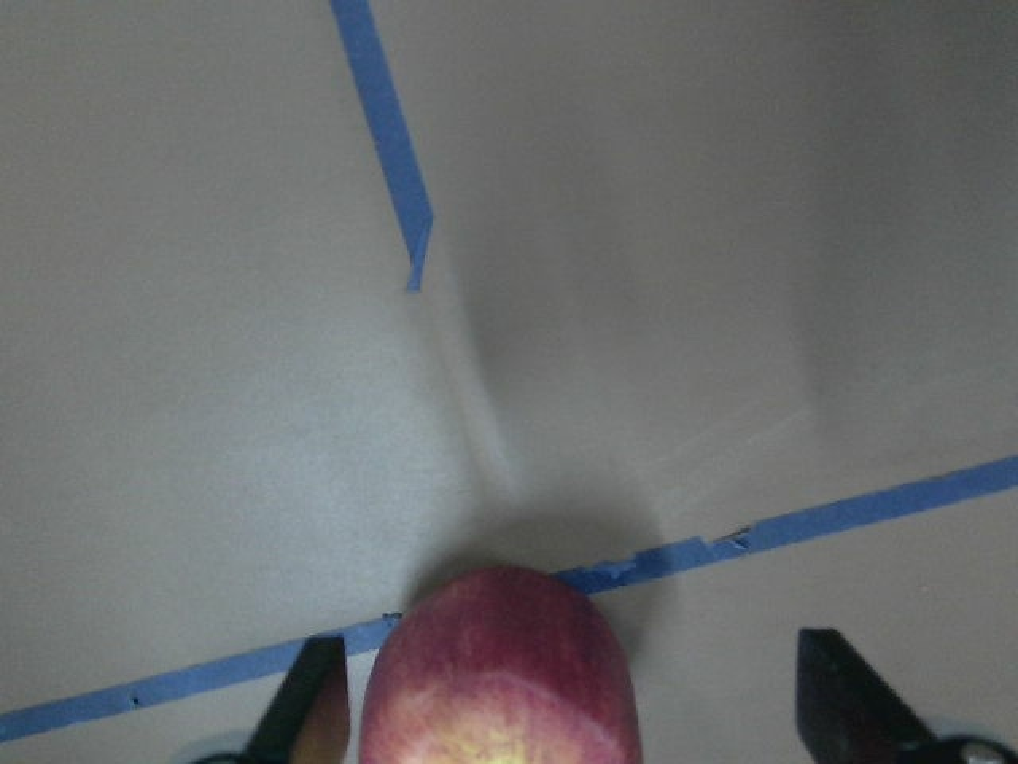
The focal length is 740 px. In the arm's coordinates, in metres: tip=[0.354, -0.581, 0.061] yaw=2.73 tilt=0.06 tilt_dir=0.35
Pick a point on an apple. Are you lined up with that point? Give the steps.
Apple: pixel (503, 669)
Spot straight below the gripper: (561, 540)
Error right in the picture ≈ -0.015 m
Error up in the picture ≈ -0.012 m
Picture right, in the arm's axes = (cos(yaw), sin(yaw)) = (cos(2.73), sin(2.73)) = (-0.916, 0.400)
Picture up, in the arm's axes = (-sin(yaw), cos(yaw)) = (-0.400, -0.916)
Move = error right · picture right + error up · picture up = -0.015 · (-0.916, 0.400) + (-0.012) · (-0.400, -0.916) = (0.019, 0.005) m
Goal = tip + move = (0.354, -0.581) + (0.019, 0.005) = (0.373, -0.576) m
Length of the move = √(0.019² + 0.005²) = 0.01965 m
Lined up (within 0.02 m)? 0.01965 < 0.02, so yes
